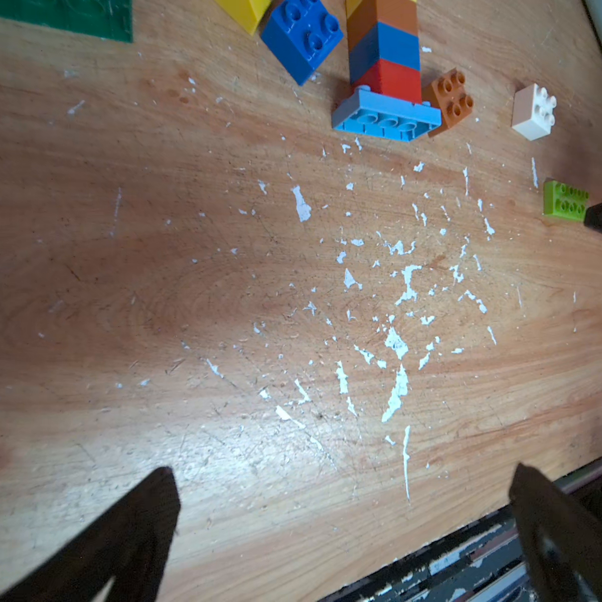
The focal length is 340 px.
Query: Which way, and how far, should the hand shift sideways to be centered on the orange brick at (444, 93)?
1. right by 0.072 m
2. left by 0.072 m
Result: 1
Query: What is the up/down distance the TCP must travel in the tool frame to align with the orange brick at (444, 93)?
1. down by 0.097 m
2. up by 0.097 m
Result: 2
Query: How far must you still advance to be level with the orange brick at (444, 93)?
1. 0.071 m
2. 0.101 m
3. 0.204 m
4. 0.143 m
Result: 3
